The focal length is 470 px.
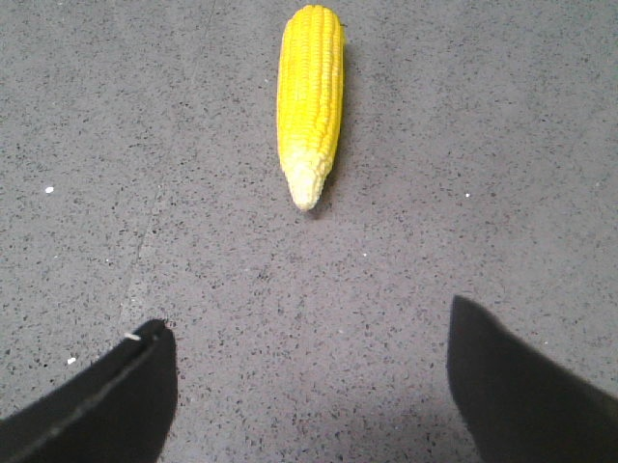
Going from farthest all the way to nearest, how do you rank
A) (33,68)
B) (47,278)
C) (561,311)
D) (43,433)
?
(33,68), (47,278), (561,311), (43,433)

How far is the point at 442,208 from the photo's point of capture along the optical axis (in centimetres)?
32.7

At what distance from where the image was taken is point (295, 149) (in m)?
0.312

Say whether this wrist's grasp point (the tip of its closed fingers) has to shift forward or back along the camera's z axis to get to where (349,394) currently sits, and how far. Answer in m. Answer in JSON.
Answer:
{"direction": "forward", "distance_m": 0.145}

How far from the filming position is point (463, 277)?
11.71 inches

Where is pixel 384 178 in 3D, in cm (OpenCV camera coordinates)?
(5.7, -3.0, 34.3)

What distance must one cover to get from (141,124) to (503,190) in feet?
0.909

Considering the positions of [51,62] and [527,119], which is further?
[51,62]

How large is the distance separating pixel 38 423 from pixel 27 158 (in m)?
0.342

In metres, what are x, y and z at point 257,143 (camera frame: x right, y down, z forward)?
(-0.037, -0.059, 0.365)

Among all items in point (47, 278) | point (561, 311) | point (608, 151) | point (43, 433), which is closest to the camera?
point (43, 433)

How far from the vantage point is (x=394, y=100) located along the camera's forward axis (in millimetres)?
387

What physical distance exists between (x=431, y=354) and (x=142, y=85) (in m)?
0.313

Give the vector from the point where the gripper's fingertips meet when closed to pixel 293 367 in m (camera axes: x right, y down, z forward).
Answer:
(-0.010, 0.051, 0.154)

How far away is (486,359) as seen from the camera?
96 millimetres

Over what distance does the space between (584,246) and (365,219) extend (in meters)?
0.140

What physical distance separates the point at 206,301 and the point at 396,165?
0.166 metres

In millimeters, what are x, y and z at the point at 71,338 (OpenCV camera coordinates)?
(-139, 70, 284)

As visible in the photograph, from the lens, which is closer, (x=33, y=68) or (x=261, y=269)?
(x=261, y=269)

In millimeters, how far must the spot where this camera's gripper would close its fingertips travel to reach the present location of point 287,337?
168

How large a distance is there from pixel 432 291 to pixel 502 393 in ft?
0.681

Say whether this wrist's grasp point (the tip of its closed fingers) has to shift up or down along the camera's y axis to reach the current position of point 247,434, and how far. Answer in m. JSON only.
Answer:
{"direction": "down", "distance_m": 0.081}

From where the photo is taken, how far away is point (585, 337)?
275 millimetres

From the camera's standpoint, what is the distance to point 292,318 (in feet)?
0.939

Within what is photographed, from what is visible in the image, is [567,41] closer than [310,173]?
No

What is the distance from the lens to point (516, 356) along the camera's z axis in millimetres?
89

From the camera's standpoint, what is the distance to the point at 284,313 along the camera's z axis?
0.944 feet
